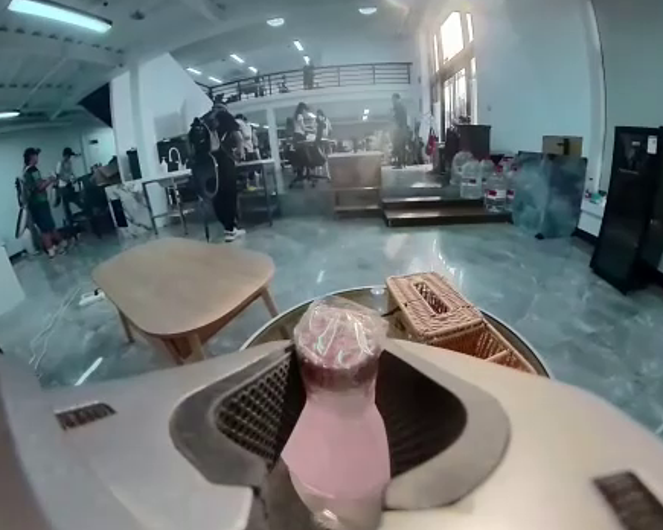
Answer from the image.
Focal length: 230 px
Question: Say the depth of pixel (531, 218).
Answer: 2011 millimeters

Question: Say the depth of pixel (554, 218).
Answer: 1798 millimeters

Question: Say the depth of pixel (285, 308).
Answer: 1450 millimeters

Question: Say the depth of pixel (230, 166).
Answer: 2365 millimeters

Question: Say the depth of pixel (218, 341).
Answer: 1216 millimeters

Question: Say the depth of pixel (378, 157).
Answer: 2588 millimeters

